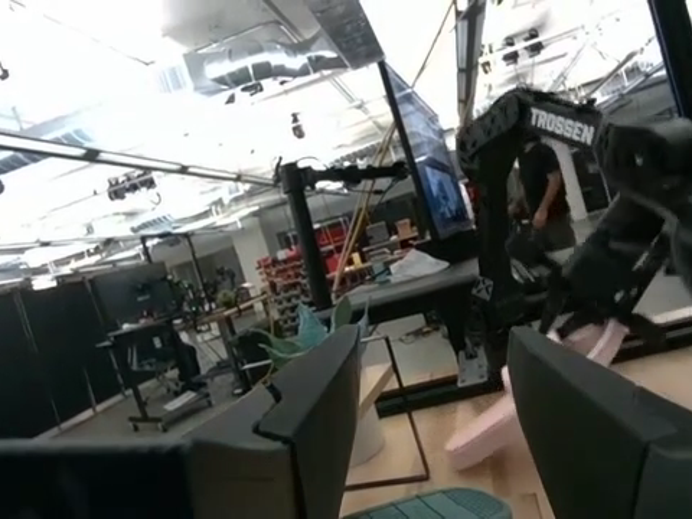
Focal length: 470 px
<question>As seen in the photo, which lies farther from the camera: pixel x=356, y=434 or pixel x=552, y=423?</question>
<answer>Pixel x=356, y=434.</answer>
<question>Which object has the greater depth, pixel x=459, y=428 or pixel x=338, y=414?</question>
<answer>Pixel x=459, y=428.</answer>
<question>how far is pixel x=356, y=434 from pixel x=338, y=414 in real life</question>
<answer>Approx. 67.2 cm.</answer>
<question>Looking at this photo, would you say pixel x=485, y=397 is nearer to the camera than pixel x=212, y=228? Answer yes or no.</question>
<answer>Yes.</answer>
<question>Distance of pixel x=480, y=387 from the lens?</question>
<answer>Approx. 79.6 cm.</answer>
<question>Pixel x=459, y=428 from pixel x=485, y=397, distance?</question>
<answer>Approx. 10.8 cm.</answer>
